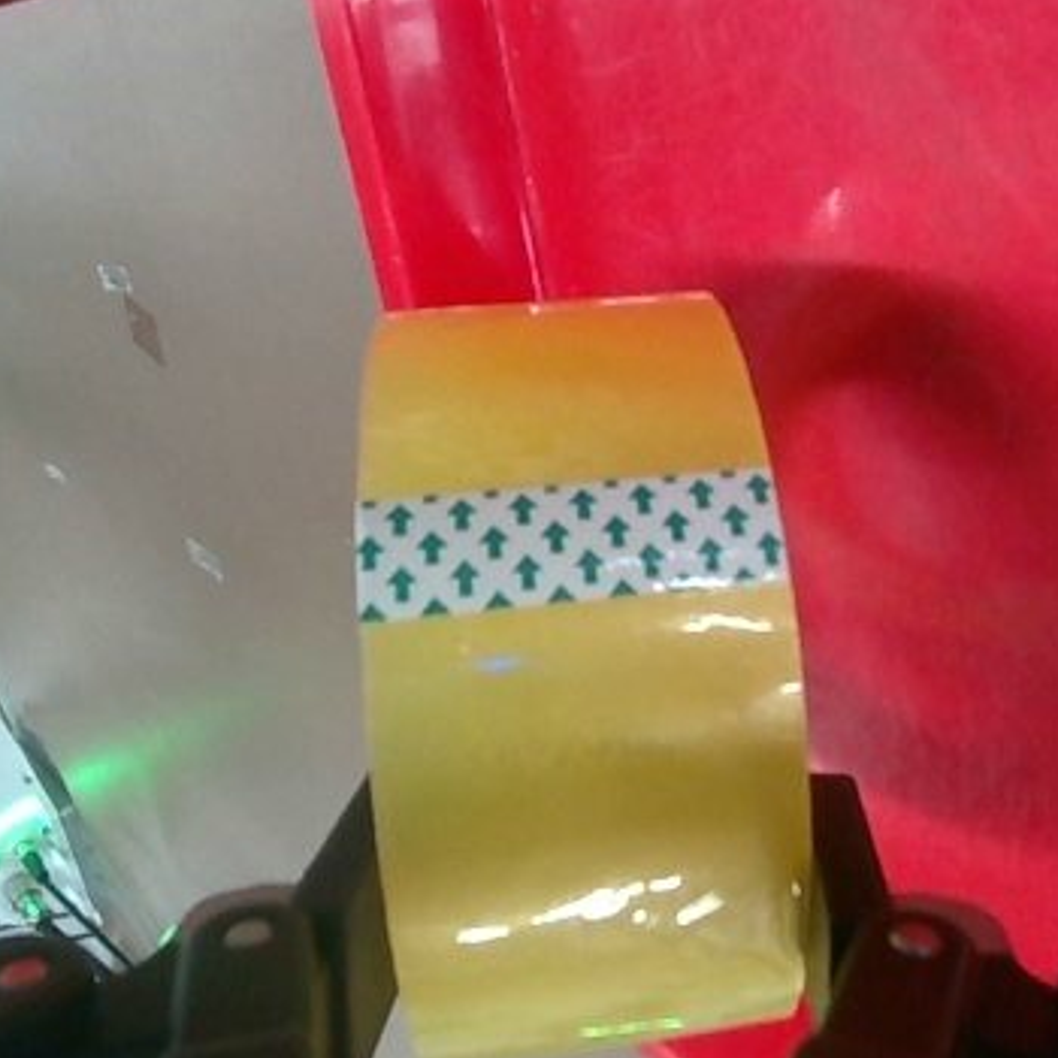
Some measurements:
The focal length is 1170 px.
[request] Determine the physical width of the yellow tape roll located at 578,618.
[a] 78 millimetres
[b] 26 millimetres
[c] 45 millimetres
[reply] c
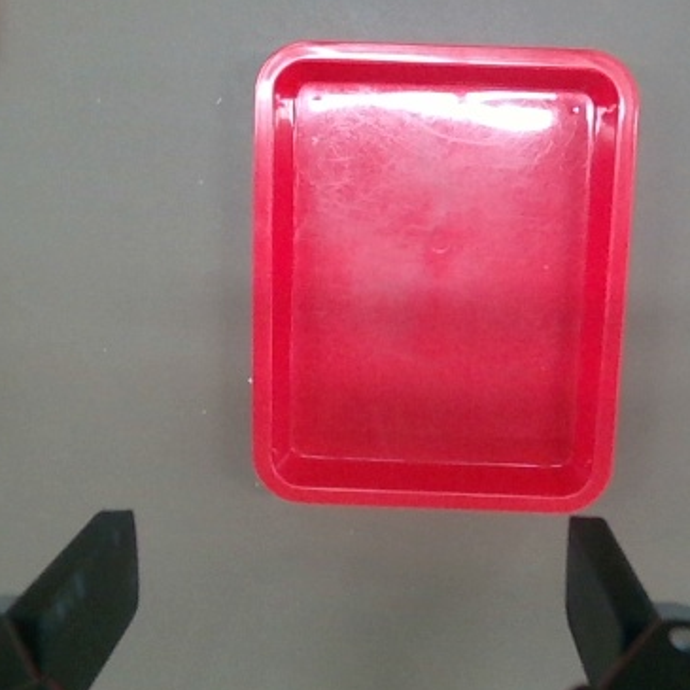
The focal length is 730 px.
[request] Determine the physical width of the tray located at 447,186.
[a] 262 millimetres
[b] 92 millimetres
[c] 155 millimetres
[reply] a
